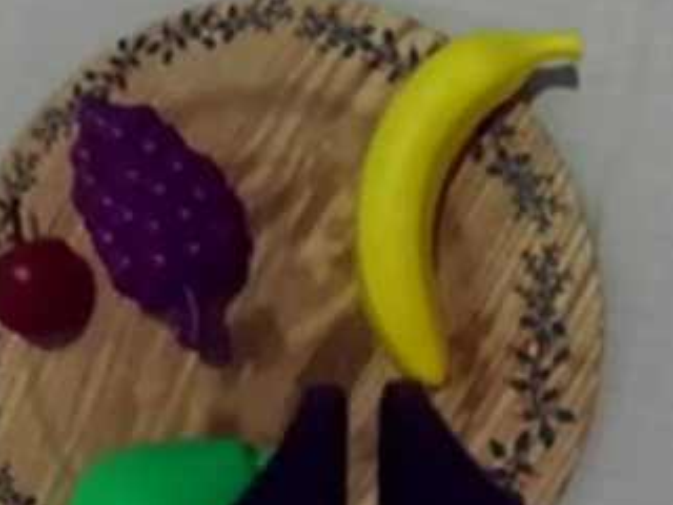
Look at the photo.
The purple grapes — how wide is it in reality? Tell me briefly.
Best guess: 0.072 m.
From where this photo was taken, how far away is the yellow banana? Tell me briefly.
Roughly 0.333 m.
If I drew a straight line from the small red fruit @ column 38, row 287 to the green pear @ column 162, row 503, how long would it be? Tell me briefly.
Estimated: 0.126 m.
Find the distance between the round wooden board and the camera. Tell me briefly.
Looks like 0.329 m.
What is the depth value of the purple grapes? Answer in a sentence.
It's 0.340 m away.
